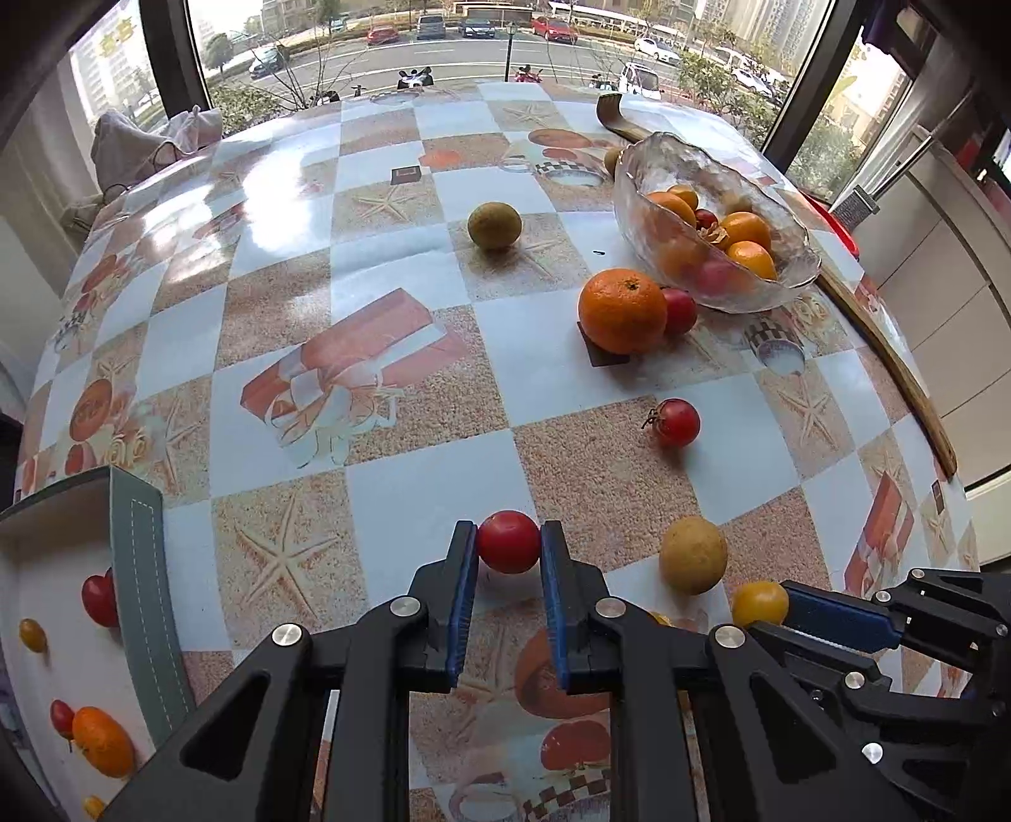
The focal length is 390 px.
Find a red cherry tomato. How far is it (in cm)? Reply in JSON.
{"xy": [507, 537], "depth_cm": 11.2}
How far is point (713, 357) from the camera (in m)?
0.175
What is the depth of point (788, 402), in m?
0.170
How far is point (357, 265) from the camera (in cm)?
17.7
